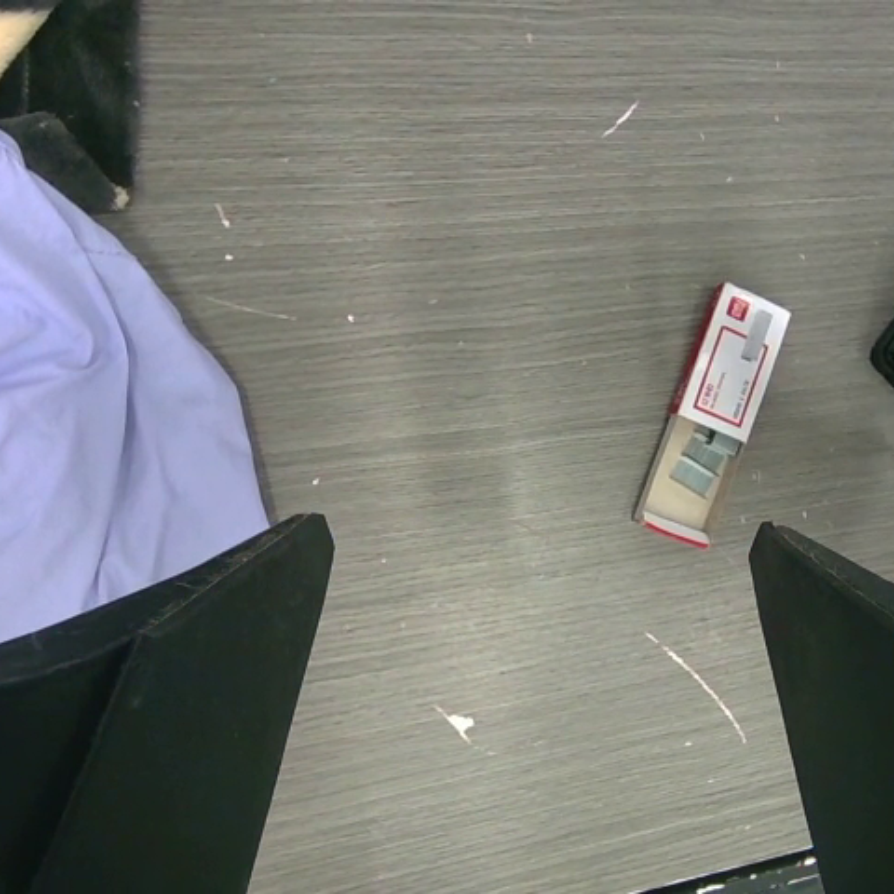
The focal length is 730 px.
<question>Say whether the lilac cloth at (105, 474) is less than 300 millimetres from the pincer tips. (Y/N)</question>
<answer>Y</answer>
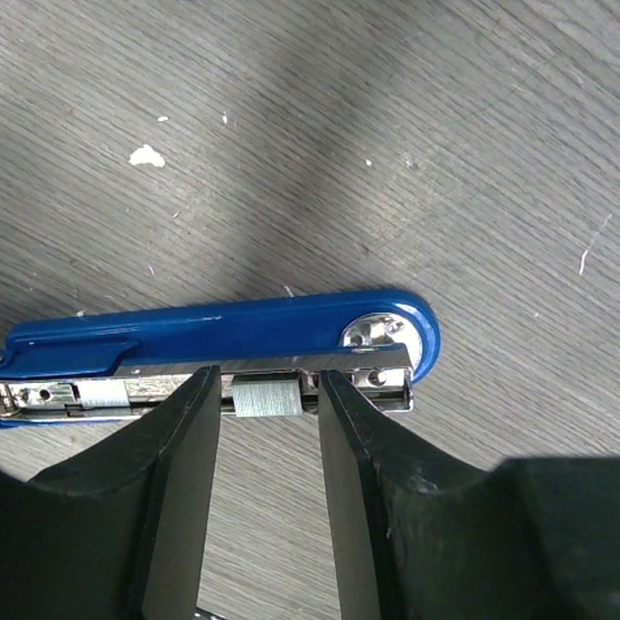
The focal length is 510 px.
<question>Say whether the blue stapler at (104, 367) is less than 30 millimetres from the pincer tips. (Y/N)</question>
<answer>N</answer>
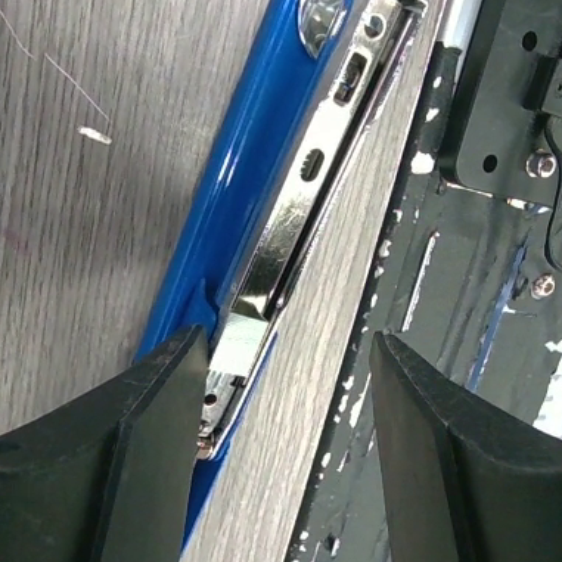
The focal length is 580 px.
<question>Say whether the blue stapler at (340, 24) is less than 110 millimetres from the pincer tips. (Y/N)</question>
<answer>Y</answer>
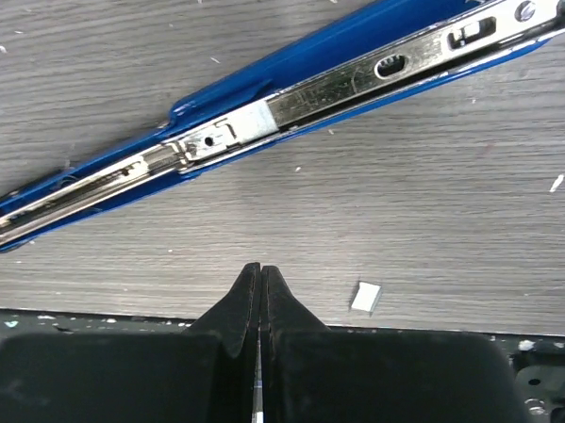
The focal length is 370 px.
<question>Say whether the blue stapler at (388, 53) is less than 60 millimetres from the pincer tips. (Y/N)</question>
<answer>N</answer>
